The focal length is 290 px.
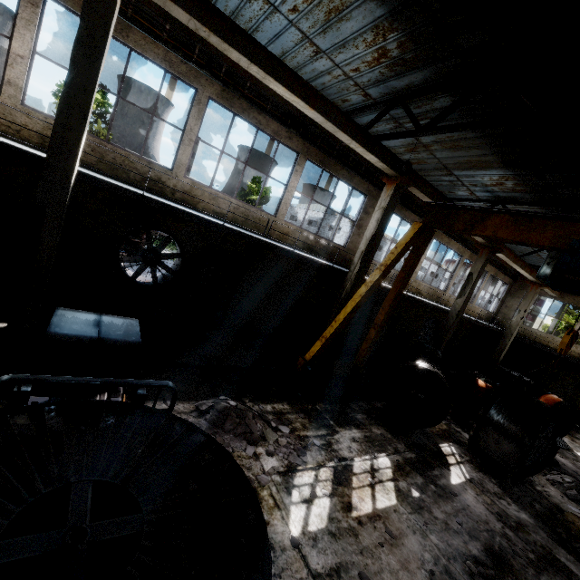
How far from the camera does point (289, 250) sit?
959 centimetres

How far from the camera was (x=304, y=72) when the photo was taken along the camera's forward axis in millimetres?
9422

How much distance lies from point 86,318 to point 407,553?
6.58 metres

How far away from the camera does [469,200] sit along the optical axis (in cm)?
1441

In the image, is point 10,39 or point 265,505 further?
point 10,39

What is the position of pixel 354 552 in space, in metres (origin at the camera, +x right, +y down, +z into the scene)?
(1.07, 4.33, 4.79)

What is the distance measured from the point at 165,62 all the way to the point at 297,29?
3.89 metres

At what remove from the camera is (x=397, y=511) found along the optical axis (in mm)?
6008

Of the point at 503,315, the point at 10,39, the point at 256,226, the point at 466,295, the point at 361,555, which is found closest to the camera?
the point at 361,555

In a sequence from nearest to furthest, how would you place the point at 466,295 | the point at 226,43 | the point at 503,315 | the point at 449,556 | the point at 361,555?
the point at 361,555
the point at 449,556
the point at 226,43
the point at 466,295
the point at 503,315

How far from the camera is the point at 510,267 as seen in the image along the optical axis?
2292 cm

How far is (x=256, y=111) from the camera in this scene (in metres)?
10.0

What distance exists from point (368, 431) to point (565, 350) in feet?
16.9

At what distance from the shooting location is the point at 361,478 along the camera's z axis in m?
6.53

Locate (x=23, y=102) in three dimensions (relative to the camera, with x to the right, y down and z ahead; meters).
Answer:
(-6.75, -4.74, 7.34)

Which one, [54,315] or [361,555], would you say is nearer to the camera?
[54,315]

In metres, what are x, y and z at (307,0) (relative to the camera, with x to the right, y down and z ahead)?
(0.41, -6.70, 6.71)

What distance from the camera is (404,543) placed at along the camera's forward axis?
5332 mm

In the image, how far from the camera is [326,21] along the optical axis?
7.09 meters

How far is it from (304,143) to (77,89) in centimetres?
761

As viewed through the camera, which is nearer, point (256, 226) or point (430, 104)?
point (430, 104)

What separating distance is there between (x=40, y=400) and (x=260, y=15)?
9.94 m

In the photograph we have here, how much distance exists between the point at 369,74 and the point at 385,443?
1064cm
